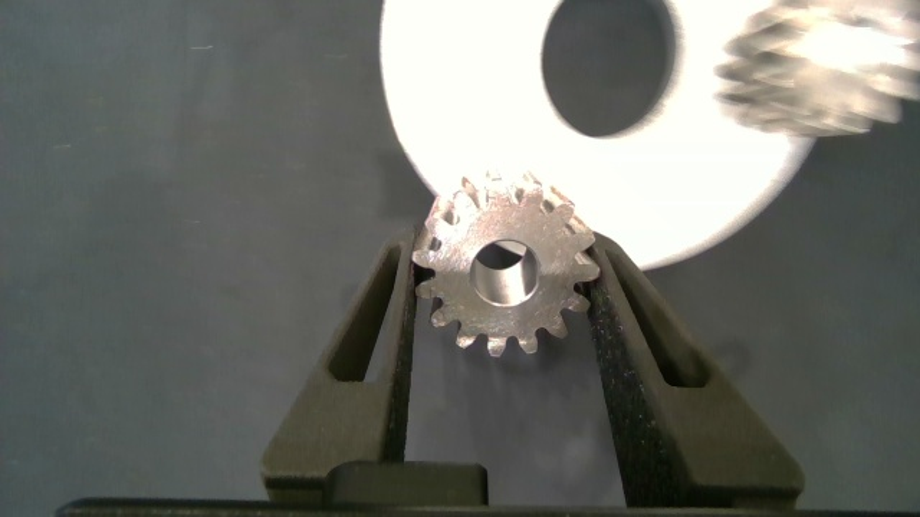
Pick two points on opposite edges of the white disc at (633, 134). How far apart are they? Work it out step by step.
Physical span ≈ 12.7 cm
Opposite edges: (397, 134), (775, 134)
Apparent span = 775 − 397 = 378 px
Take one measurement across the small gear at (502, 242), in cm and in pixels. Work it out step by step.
Physical span ≈ 3.9 cm
Opposite edges: (494, 173), (515, 337)
Apparent span = √((515 − 494)² + (337 − 173)²) = 165 px
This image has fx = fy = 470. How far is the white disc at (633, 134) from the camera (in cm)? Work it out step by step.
Depth = focal length × physical span ÷ apparent span = 470 × 12.7 ÷ 378 = 15.8 cm
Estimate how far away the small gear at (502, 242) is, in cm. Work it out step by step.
Depth = focal length × physical span ÷ apparent span = 470 × 3.9 ÷ 165 = 11.1 cm
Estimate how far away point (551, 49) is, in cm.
15.3
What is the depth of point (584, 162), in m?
0.158
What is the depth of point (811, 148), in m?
0.162
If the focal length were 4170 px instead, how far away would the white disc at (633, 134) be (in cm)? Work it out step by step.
Depth = focal length × physical span ÷ apparent span = 4170 × 12.7 ÷ 378 = 140.1 cm
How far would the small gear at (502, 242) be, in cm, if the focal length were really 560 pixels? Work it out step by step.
Depth = focal length × physical span ÷ apparent span = 560 × 3.9 ÷ 165 = 13.2 cm
